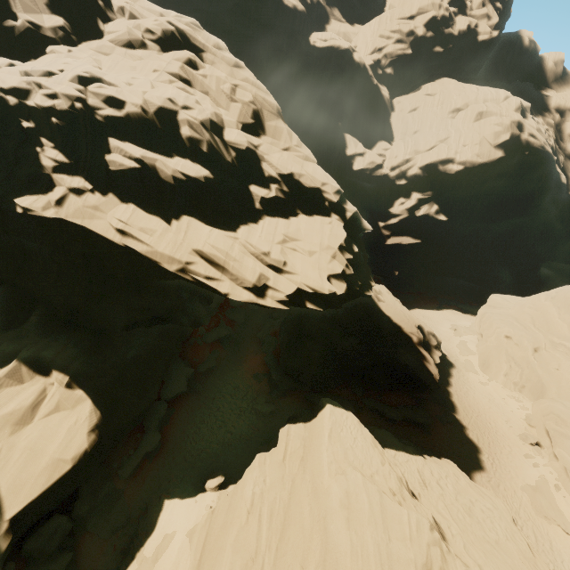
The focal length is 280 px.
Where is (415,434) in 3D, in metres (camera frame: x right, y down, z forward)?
(12.00, 13.72, 26.22)

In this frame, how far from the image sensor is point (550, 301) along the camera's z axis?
35156 mm

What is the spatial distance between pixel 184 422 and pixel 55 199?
1731 centimetres

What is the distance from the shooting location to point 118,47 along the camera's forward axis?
19.2m

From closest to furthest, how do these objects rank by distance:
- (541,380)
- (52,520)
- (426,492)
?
(52,520), (426,492), (541,380)

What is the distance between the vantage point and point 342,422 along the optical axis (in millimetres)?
15805

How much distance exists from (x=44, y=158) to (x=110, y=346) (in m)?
11.7

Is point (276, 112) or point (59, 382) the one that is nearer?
point (59, 382)

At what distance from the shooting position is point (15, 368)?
14.6 m

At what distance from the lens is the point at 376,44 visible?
192 ft

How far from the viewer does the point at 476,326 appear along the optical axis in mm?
43969

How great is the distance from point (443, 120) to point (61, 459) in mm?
71054

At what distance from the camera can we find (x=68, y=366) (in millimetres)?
15875

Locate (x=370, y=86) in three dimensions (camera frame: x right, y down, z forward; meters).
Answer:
(17.55, -40.46, 58.19)

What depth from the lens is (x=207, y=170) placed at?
16.7 m

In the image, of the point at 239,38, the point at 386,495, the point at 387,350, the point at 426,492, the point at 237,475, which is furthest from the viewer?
the point at 239,38

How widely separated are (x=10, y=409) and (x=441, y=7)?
89.4 m

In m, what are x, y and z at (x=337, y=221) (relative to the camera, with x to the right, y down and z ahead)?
(3.60, -4.40, 19.70)

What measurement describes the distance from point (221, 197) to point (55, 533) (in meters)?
18.6

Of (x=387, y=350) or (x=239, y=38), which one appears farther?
(x=239, y=38)

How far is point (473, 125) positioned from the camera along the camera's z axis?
52.5 metres

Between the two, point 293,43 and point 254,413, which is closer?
point 254,413

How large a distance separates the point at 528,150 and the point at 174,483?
7346 centimetres
